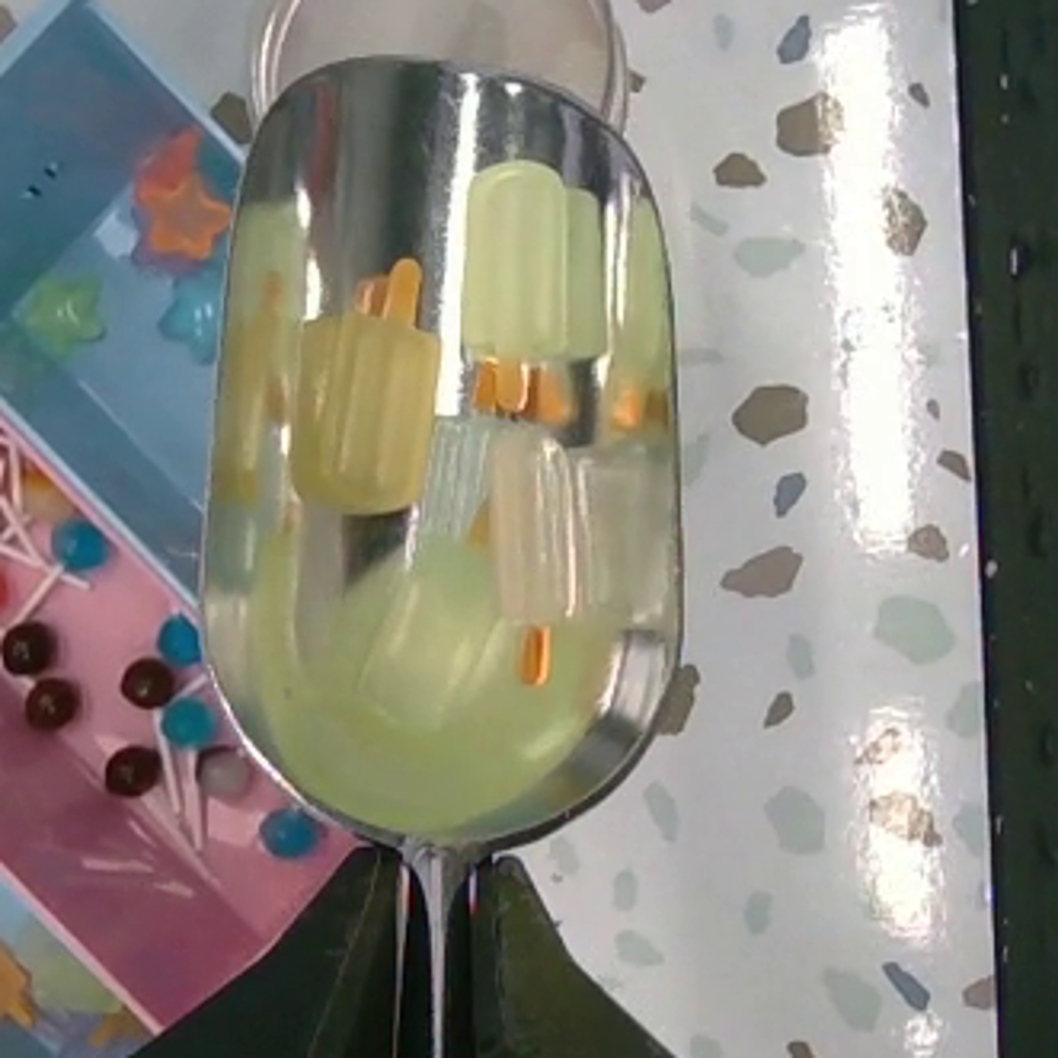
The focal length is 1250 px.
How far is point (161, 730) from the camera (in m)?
0.332
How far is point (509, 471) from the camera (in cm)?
13.5
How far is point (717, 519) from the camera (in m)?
0.322
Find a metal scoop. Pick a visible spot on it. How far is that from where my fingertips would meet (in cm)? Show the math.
Where the fingertips would meet: pixel (437, 871), depth ≈ 14.8 cm
Metal scoop: pixel (439, 541), depth ≈ 13.3 cm
Ahead = object depth − fingertip depth = 13.3 − 14.8 = -1.5 cm
Right of the fingertips ≈ 0.1 cm
Down from the fingertips ≈ -3.8 cm
Straight-line distance = √(ahead² + right² + down²) = √((-1.5)² + 0.1² + (-3.8)²) = 4.1 cm
